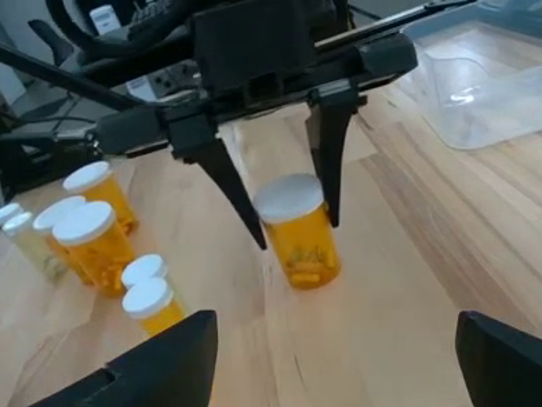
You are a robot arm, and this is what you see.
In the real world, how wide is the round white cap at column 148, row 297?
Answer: 1.0 inches.
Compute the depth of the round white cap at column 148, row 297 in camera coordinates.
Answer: 9.5 inches.
